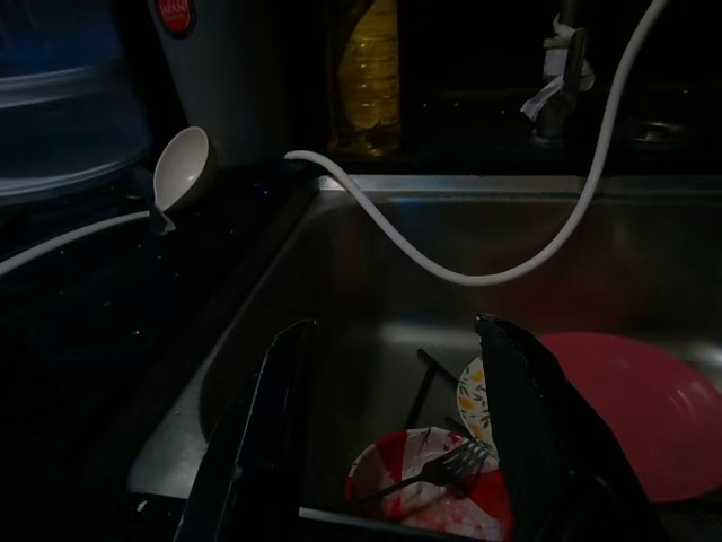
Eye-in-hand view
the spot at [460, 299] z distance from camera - 52.5 centimeters
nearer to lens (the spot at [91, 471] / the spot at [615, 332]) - The spot at [91, 471]
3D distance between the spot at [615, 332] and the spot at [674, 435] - 12.6 centimeters
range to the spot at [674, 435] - 41.5 centimeters
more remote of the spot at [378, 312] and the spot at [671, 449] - The spot at [378, 312]
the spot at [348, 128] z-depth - 52.2 centimeters
